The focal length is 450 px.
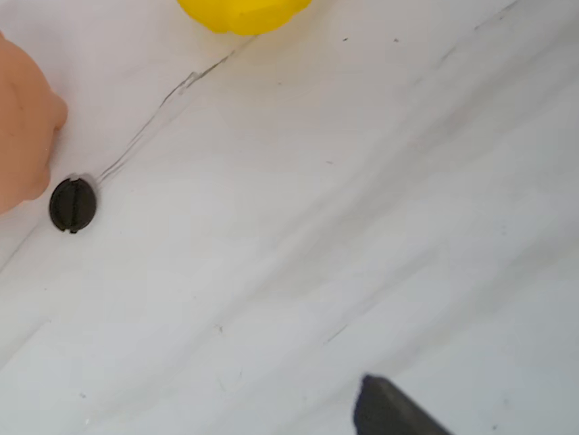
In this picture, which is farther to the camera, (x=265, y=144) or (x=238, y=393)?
(x=265, y=144)

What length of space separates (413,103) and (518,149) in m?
0.052

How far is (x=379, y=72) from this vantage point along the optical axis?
0.973ft

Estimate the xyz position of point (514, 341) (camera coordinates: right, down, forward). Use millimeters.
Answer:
(97, 51, 269)

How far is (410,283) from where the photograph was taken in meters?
0.275

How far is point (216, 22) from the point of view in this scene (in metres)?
0.254

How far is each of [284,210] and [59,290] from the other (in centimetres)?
15.3

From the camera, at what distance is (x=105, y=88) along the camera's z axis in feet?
0.996

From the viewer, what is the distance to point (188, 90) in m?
0.301

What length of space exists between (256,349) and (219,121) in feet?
0.426

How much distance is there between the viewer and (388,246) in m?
0.279

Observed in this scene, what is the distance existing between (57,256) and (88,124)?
91 mm

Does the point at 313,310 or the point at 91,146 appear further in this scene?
the point at 91,146

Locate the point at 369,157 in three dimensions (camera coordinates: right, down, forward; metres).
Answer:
(0.042, -0.034, 0.288)

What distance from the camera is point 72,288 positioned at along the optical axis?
27.9 cm

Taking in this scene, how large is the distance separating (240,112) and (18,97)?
14.1 centimetres

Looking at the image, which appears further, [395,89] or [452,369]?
[395,89]

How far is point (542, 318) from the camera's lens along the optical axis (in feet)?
0.889

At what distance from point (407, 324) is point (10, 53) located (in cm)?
26.1

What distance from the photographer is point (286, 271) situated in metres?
0.278

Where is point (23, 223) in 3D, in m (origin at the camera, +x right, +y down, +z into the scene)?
(-0.185, 0.007, 0.288)
